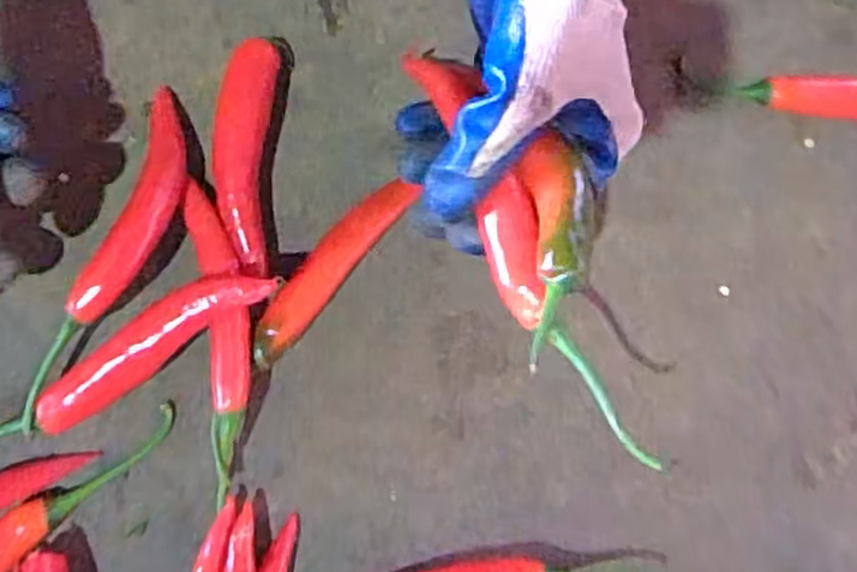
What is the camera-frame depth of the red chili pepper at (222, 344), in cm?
35.3
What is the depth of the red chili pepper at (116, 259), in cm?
35.9
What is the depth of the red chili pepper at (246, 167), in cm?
37.5
